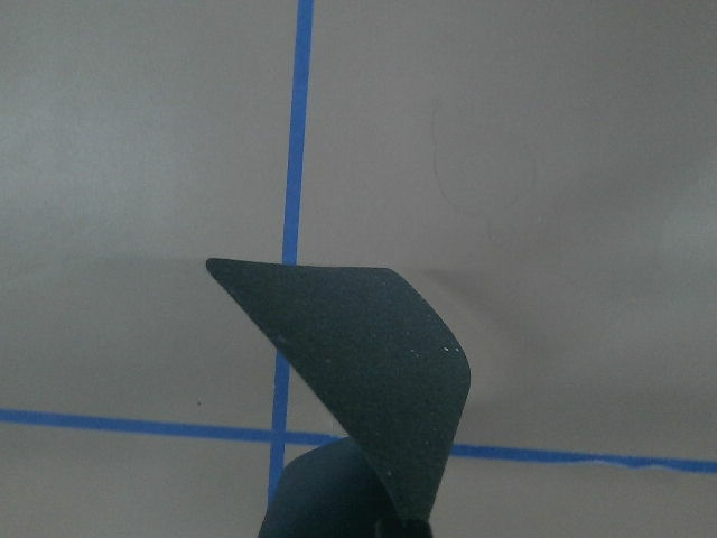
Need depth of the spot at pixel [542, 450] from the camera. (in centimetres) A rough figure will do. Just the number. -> 37
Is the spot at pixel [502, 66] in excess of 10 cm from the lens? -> Yes.
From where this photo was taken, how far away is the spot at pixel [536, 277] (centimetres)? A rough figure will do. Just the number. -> 36
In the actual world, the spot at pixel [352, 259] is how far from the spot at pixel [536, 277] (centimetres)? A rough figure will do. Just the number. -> 13
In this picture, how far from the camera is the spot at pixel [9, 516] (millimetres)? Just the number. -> 374
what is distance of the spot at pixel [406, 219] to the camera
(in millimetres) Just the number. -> 352
